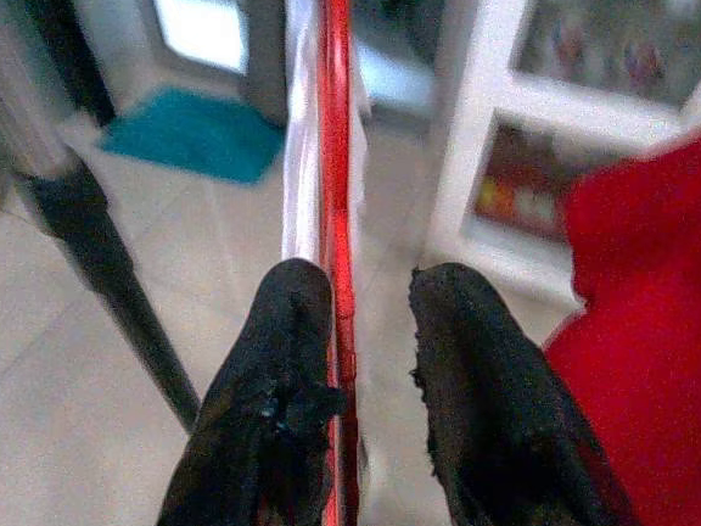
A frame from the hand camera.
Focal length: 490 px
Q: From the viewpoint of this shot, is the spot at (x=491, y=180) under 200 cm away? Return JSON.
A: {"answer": true}
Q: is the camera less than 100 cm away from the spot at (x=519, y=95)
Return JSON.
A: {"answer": true}
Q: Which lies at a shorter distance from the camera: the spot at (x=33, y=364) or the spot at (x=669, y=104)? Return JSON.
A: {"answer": "spot at (x=669, y=104)"}
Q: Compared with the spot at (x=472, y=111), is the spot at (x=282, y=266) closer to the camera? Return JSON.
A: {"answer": true}
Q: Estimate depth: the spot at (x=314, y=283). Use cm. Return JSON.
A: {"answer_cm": 8.8}
